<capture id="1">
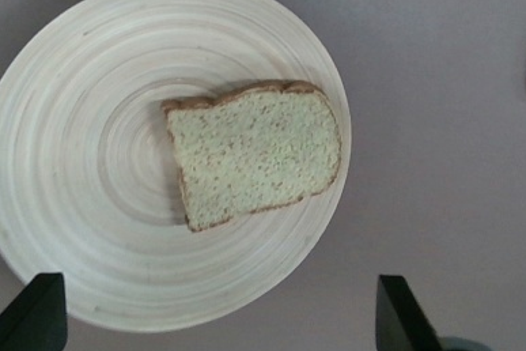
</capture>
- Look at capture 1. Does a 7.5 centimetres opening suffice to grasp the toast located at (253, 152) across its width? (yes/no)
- No.
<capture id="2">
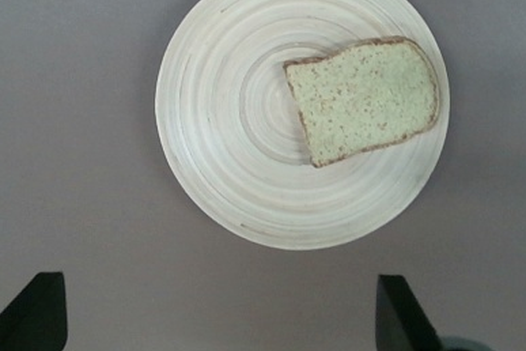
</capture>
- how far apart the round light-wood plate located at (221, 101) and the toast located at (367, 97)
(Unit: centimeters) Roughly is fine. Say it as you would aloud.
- Fifteen centimetres.
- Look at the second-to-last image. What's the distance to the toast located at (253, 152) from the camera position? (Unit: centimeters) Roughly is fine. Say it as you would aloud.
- Forty-five centimetres.
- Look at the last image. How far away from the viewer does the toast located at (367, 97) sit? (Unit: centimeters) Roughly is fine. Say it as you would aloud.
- Fifty-four centimetres.
